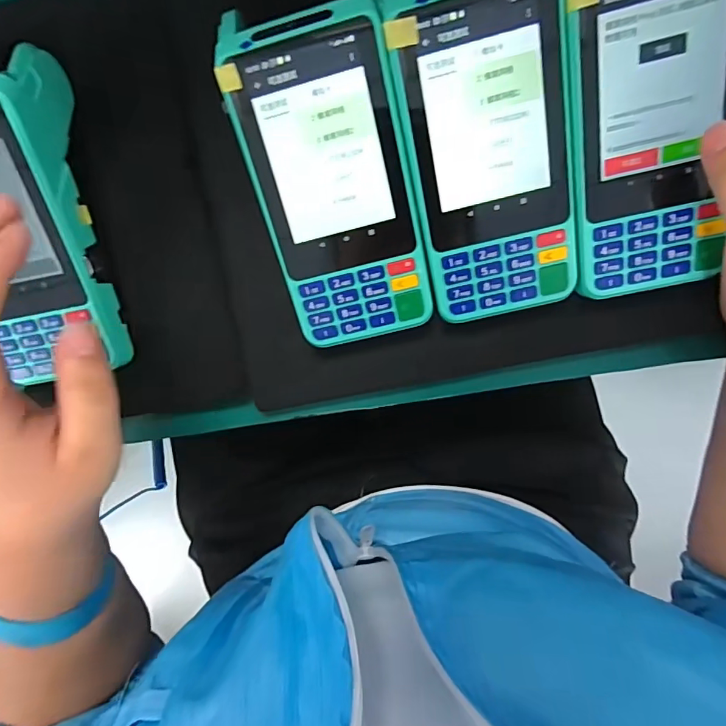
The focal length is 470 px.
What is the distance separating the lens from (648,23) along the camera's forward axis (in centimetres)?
20.1

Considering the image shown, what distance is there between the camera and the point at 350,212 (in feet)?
0.769

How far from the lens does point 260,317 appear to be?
29.4 cm

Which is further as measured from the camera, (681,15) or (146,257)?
(146,257)

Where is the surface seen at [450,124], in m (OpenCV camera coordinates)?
(0.040, -0.109, 0.219)

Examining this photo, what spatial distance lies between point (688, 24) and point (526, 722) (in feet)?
0.934

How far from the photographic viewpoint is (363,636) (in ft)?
0.724

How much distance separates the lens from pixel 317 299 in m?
0.252

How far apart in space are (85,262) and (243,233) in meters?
0.085

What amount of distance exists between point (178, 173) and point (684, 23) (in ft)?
0.826

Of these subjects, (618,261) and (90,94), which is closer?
(618,261)

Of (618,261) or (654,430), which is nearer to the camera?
(618,261)

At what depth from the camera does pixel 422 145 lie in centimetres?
22.4

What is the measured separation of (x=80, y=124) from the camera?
0.275 metres

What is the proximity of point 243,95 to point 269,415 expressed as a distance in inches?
6.82

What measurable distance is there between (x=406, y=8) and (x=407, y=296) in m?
0.123

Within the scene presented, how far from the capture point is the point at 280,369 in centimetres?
30.2

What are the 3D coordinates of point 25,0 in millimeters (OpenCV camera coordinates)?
(-193, -207, 277)

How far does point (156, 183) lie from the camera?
0.272 m

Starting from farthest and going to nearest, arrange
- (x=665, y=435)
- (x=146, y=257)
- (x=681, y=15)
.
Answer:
(x=665, y=435) → (x=146, y=257) → (x=681, y=15)

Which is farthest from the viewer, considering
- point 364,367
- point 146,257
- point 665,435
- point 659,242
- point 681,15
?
point 665,435

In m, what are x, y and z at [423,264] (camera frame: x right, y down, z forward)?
(0.031, -0.050, 0.243)

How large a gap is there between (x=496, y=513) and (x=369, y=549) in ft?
0.473
